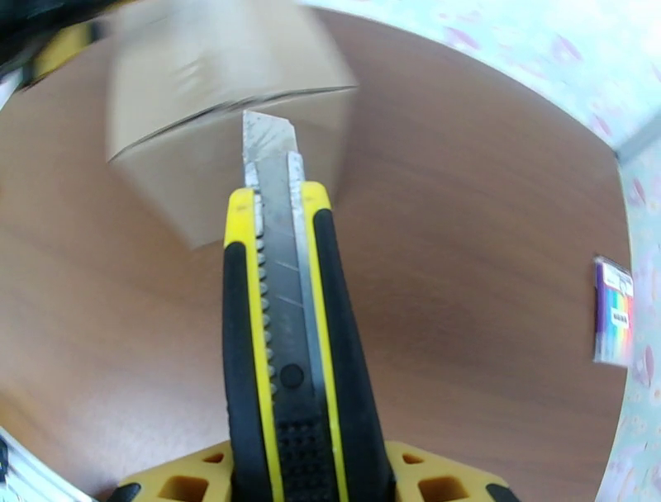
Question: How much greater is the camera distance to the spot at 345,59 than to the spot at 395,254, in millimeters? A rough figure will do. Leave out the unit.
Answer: 61

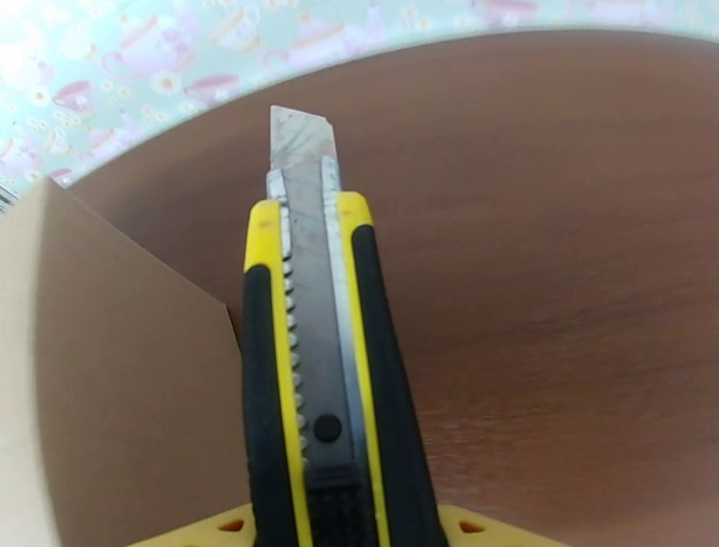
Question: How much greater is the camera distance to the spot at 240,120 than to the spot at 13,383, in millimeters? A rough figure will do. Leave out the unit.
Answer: 272

